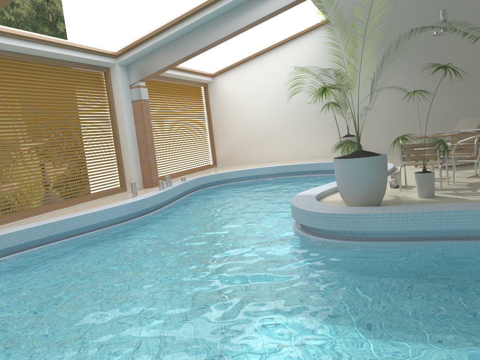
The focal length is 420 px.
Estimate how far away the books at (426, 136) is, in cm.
657.7
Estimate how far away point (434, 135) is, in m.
6.536
